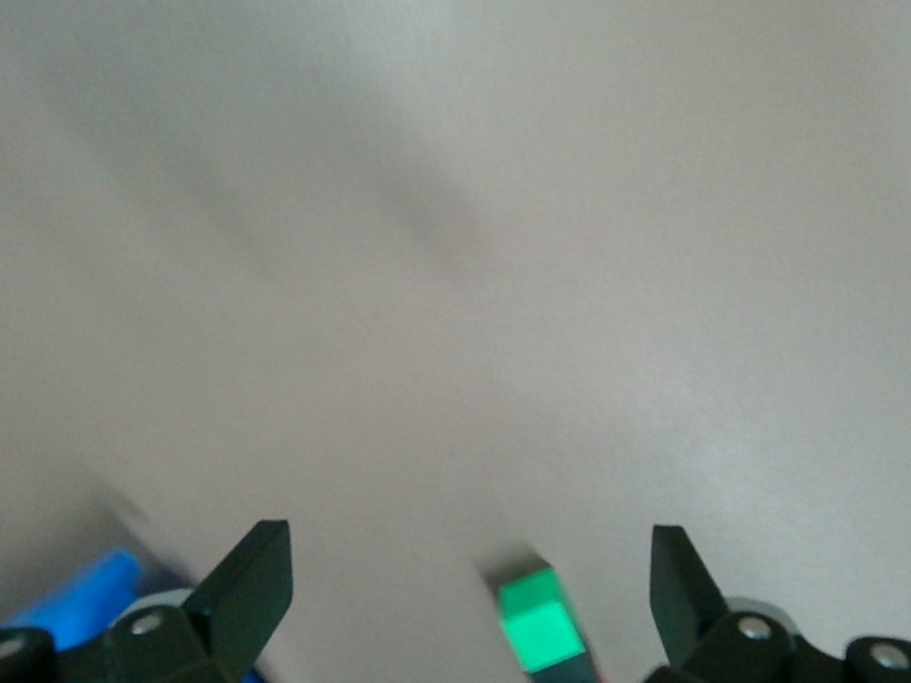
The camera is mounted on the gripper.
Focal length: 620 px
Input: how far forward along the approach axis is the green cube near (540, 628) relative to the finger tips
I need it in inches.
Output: 6.4 inches
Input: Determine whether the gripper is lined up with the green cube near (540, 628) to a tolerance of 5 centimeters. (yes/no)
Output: No
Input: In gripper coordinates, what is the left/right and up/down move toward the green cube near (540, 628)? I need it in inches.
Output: Right 1.0 inches; down 4.6 inches
